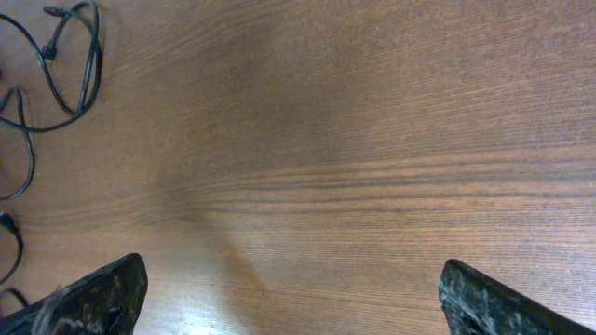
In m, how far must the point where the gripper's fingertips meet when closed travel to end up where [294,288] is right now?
0.173

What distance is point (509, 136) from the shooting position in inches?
7.06

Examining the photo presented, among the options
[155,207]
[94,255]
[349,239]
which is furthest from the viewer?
[94,255]

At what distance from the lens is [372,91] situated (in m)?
0.218

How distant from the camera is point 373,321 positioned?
0.729 ft

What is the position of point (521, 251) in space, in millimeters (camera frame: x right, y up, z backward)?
(134, -51, -178)

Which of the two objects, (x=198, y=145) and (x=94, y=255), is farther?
(x=94, y=255)

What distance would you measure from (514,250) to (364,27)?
177 millimetres

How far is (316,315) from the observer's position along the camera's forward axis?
24.5 cm

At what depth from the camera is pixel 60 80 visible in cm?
43.6

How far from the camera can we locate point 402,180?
0.210m

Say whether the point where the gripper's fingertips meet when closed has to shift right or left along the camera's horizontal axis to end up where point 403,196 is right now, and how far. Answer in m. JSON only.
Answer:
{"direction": "right", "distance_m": 0.075}

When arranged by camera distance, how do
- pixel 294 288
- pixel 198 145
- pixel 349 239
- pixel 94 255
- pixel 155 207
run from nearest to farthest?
pixel 349 239
pixel 294 288
pixel 198 145
pixel 155 207
pixel 94 255

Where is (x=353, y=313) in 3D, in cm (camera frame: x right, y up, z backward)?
(4.4, -11.2, -23.0)

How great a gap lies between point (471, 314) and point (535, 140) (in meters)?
0.141

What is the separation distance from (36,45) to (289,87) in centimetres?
47.1

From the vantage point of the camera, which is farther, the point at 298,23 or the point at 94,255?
the point at 94,255

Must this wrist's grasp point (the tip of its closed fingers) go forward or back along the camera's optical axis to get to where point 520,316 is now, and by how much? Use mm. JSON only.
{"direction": "back", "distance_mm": 30}

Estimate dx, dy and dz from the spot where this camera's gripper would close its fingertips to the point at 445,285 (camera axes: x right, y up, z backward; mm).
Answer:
(47, -2, 1)

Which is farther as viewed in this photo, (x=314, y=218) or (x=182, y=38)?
(x=182, y=38)

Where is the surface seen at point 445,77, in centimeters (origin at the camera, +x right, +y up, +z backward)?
(9.7, 5.8, -19.5)

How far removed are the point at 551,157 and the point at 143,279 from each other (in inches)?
8.31

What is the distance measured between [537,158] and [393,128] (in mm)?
84

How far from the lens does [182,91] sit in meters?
0.313

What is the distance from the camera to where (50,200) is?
1.504 feet

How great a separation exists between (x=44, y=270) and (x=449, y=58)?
617 mm

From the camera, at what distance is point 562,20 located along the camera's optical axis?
6.56 inches
